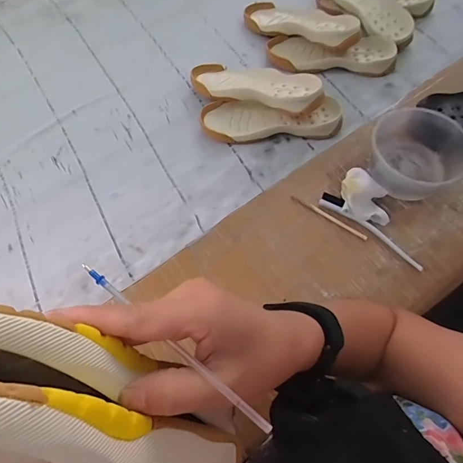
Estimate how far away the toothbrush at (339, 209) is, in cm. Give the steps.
Edge pixels: (319, 199), (423, 268)
Real size across the view ~ 17.9 cm
Size in the image = sqrt((423 - 319)**2 + (268 - 199)**2) = 125 px
Focal length ~ 370 px
Distance = focal length * real size / size in the image = 370 * 17.9 / 125 = 53.0 cm
